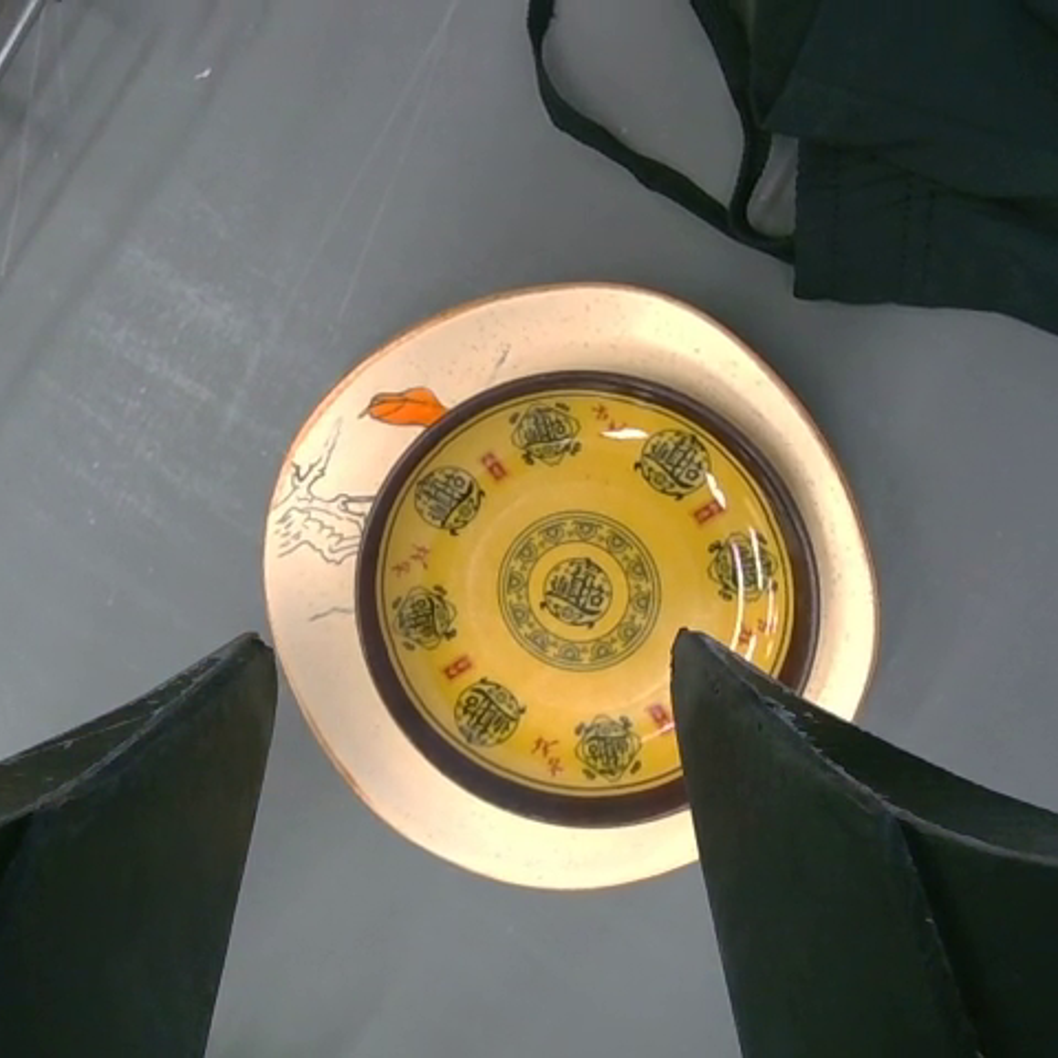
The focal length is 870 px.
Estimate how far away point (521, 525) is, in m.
0.296
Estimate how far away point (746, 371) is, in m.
0.262
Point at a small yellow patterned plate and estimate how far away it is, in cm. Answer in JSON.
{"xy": [578, 591], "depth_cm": 29.5}
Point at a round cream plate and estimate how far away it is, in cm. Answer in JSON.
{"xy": [342, 552], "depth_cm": 31.1}
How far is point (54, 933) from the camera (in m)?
0.073
